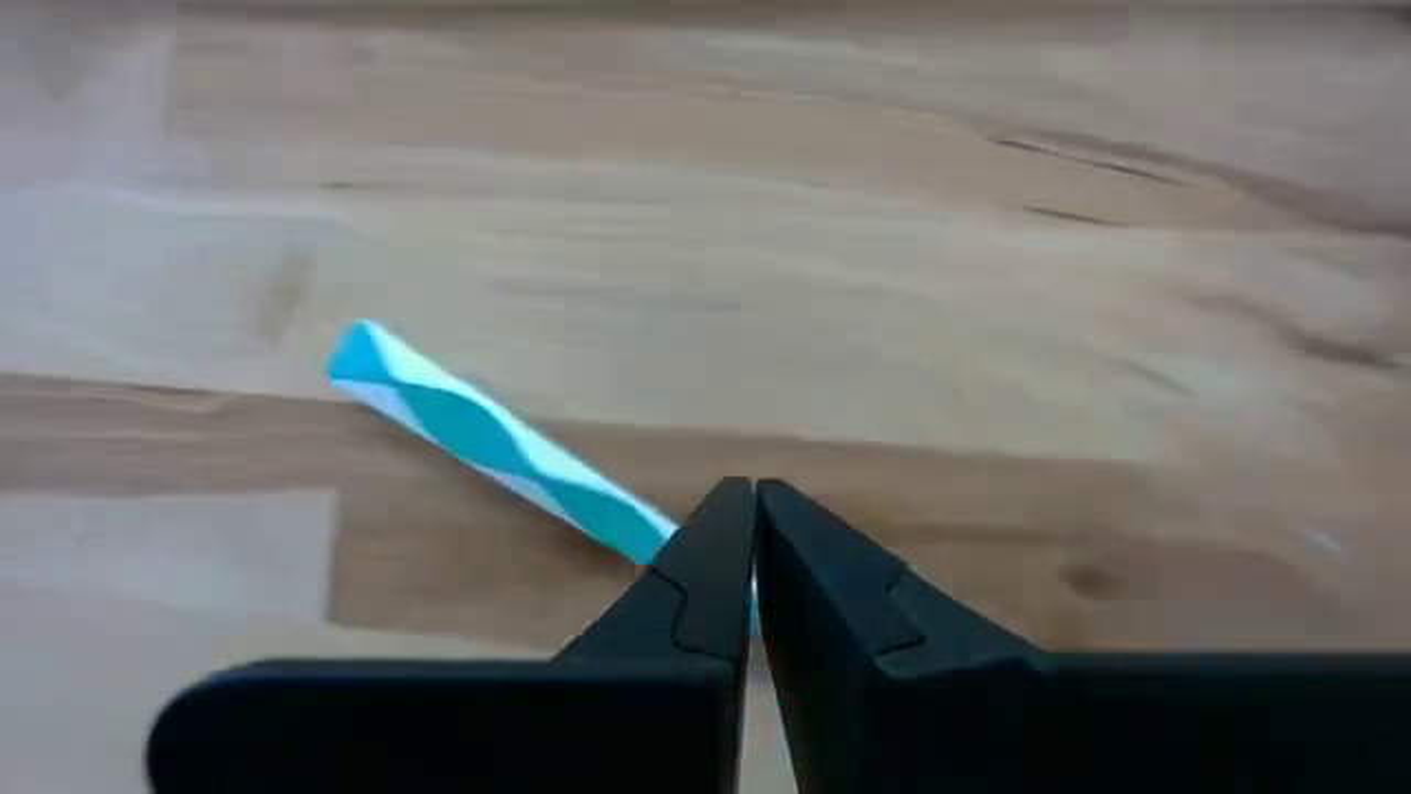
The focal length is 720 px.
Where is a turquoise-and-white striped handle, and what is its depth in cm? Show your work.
Pixel: (497, 448)
Edge pixels: (481, 474), (516, 418)
Size in pixels = √((516 - 481)² + (474 - 418)²) = 66 px
Actual size ≈ 1.3 cm
Depth = focal length · actual size / size in pixels = 720 · 1.3 / 66 = 14.2 cm
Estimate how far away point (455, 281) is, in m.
0.153
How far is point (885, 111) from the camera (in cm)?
14.6
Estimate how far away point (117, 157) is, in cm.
16.5
